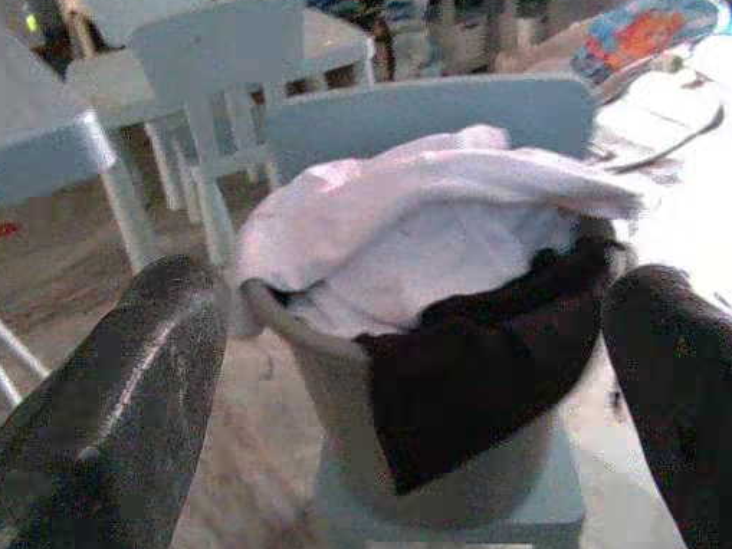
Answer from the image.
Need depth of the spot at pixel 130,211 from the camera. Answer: 53.9 inches
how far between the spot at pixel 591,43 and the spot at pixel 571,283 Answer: 63.8 inches
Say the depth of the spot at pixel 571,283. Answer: 16.1 inches
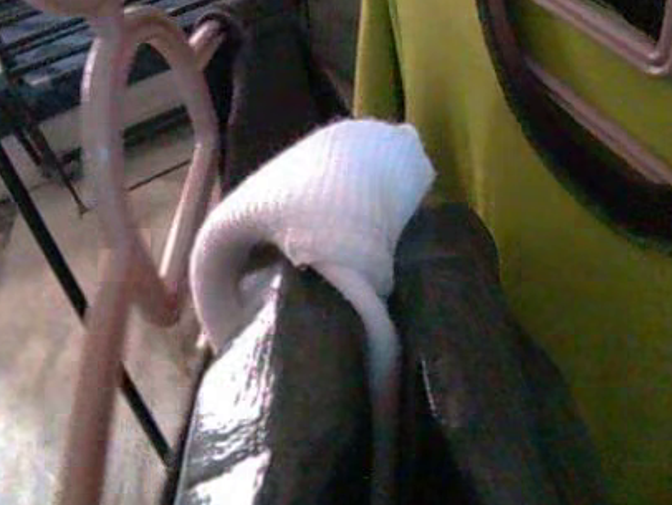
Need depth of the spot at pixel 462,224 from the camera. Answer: 3.0 inches
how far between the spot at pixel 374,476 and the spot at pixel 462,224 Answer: 1.1 inches
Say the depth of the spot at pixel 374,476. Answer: 2.7 inches
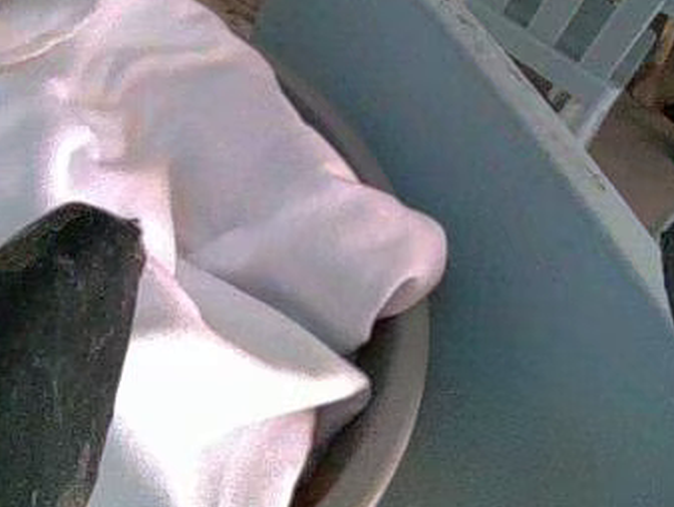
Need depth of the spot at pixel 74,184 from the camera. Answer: 9.7 inches
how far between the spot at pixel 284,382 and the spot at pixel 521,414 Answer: 5.3 inches
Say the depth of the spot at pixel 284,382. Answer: 10.1 inches
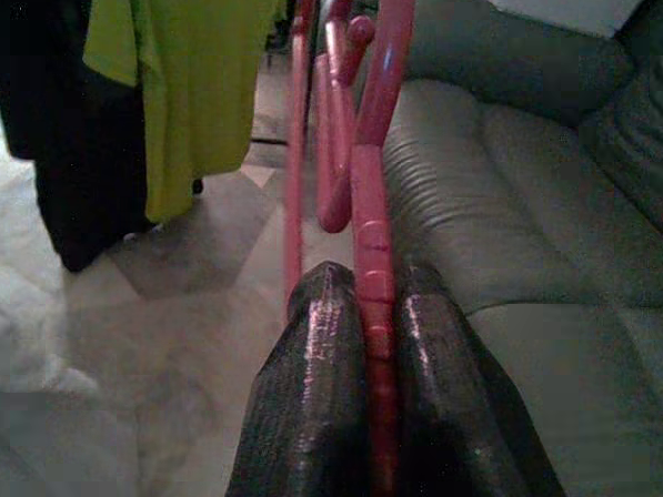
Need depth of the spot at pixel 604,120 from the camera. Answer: 35.8 inches
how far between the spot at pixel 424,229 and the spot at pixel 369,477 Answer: 23.2 inches
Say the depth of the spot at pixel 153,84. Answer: 26.7 inches
